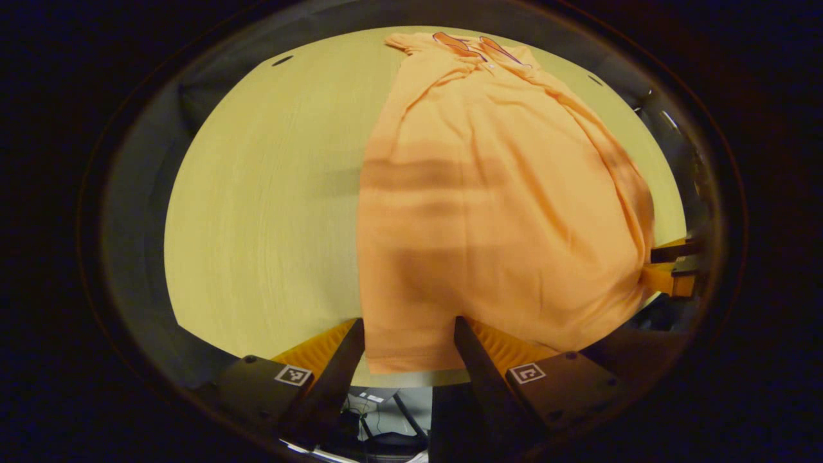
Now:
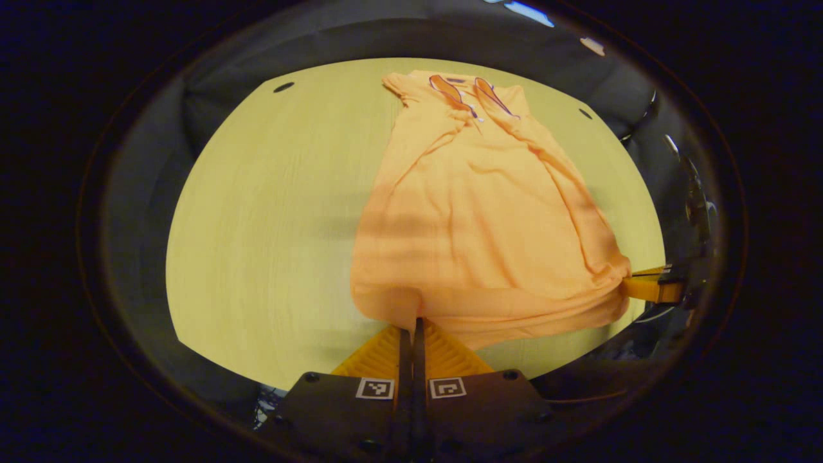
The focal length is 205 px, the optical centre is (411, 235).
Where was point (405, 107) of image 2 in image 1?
[410, 55]
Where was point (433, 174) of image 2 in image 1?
[448, 102]
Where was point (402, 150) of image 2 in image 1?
[410, 84]
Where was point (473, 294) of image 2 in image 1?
[513, 230]
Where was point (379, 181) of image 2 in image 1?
[385, 111]
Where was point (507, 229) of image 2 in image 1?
[541, 159]
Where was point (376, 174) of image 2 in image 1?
[382, 107]
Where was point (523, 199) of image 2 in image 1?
[552, 133]
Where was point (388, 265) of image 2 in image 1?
[399, 194]
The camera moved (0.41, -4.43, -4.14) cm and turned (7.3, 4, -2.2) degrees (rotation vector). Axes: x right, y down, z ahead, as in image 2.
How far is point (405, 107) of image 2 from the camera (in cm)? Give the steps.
In image 1: (410, 55)
Lens distortion: too large to triangulate
Depth by eye ≈ 26.7 cm
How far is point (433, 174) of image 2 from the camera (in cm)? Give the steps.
In image 1: (448, 102)
Lens distortion: too large to triangulate
Depth by eye ≈ 21.4 cm
